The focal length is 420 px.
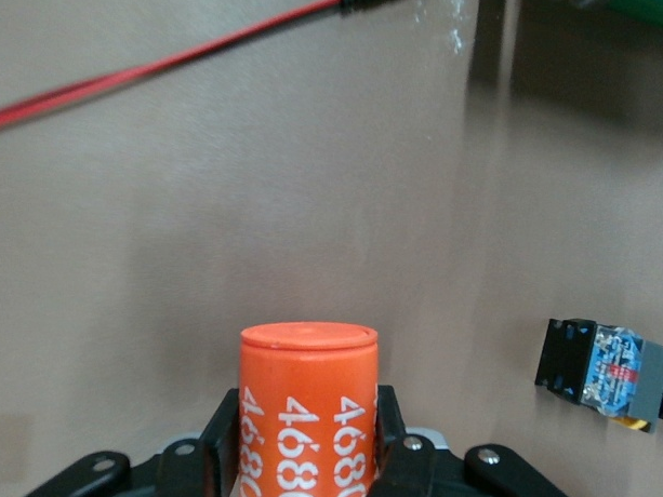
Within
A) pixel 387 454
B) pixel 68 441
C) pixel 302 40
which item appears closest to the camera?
pixel 387 454

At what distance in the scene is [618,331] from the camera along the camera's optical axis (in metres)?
0.172

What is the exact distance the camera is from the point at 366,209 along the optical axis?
179 mm

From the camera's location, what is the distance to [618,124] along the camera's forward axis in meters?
0.208

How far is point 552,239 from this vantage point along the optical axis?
19.7cm

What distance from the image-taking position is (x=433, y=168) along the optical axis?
0.610ft

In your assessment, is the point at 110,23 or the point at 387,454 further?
the point at 110,23

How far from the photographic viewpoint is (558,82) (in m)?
0.202

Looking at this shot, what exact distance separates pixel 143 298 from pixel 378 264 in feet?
0.308

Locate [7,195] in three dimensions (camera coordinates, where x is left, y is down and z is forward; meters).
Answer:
(0.117, -0.019, 0.151)

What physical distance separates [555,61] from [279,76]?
135 mm

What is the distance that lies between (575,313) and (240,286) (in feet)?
0.517

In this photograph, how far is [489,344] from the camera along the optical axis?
0.616 ft

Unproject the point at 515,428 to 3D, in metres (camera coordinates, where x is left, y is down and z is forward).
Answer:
(-0.084, 0.082, 0.188)

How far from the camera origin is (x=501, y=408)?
18.7 centimetres

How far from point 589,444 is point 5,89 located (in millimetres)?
289

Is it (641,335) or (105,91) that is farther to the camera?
(641,335)

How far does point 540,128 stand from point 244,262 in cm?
15.2

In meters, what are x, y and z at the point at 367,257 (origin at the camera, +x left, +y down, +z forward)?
(-0.015, 0.004, 0.178)

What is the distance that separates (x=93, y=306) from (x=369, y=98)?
138mm

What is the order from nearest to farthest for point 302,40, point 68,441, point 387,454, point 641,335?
point 387,454, point 68,441, point 302,40, point 641,335

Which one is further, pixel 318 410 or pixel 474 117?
pixel 474 117

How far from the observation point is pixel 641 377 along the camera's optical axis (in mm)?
171
